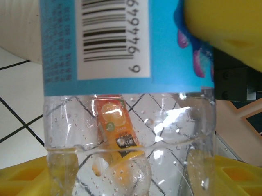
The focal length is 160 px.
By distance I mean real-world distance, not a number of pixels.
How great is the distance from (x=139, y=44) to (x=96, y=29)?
14 millimetres

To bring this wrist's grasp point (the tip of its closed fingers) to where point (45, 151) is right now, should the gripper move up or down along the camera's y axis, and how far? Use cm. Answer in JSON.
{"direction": "down", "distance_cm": 4.3}

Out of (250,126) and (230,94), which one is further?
(250,126)

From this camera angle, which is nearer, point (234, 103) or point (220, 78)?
point (220, 78)

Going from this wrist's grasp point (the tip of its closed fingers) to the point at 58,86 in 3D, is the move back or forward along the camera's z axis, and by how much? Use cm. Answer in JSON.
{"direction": "back", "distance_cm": 3.5}

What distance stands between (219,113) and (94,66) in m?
0.618

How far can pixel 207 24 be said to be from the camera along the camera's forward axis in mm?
42

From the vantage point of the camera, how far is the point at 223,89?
12.7cm

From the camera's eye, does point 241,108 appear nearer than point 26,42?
No

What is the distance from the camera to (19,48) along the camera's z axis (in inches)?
10.71

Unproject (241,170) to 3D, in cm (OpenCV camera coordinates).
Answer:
(4.8, 3.1, 7.0)

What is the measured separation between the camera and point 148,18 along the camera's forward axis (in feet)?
0.163

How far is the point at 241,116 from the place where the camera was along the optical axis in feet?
1.784

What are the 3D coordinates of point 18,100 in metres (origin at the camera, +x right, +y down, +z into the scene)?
(-0.173, 0.003, 0.249)

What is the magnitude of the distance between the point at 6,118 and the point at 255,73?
0.291m

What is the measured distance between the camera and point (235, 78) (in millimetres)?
117

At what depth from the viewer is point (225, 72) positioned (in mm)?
125

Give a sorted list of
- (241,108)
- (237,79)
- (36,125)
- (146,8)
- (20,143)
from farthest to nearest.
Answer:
(241,108), (36,125), (20,143), (237,79), (146,8)

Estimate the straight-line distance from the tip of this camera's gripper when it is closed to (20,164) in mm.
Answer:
55

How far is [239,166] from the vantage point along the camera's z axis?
0.233 ft

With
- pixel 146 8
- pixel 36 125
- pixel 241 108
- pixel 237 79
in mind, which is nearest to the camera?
pixel 146 8

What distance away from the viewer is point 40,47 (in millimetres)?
271

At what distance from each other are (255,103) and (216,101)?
0.355 feet

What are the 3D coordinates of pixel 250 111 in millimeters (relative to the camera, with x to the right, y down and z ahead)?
(391, 40, 524)

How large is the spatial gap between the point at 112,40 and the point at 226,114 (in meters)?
0.622

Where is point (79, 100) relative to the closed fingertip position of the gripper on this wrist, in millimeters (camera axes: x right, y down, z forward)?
(-20, -34, -36)
